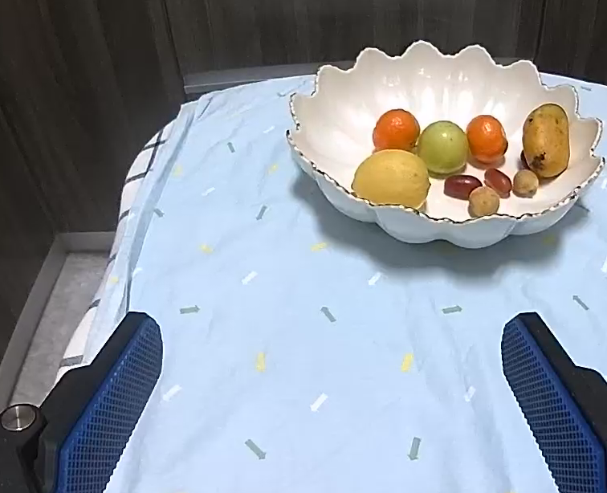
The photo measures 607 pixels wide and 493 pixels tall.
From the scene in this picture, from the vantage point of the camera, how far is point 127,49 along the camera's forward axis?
0.707 m

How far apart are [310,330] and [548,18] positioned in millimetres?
637

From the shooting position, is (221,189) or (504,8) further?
(504,8)

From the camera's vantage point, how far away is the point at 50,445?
71mm

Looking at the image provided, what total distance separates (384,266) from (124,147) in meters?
0.639

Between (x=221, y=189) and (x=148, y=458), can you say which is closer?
(x=148, y=458)

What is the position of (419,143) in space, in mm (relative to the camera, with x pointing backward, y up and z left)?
(-428, 92, -104)

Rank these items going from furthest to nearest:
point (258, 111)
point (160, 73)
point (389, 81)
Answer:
point (160, 73) → point (258, 111) → point (389, 81)

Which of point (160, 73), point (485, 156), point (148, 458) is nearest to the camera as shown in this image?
point (148, 458)

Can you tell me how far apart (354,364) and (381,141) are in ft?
0.701

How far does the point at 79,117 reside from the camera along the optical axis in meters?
0.800

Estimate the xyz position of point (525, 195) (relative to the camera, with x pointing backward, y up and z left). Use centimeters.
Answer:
(-40.5, 4.2, -19.6)

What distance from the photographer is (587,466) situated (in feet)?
0.223

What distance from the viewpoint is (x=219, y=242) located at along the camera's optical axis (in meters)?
0.406

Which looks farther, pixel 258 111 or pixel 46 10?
pixel 46 10

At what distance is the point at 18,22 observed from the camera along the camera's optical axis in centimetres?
65.9

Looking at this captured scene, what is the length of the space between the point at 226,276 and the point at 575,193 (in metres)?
0.276

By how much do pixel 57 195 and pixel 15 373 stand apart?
376mm

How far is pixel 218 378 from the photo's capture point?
31.7 centimetres

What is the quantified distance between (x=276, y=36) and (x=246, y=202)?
1.238ft

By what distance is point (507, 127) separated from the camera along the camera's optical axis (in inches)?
18.55

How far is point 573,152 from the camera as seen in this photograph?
0.394 meters

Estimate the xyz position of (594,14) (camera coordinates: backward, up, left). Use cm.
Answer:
(-63.0, 36.3, -47.0)
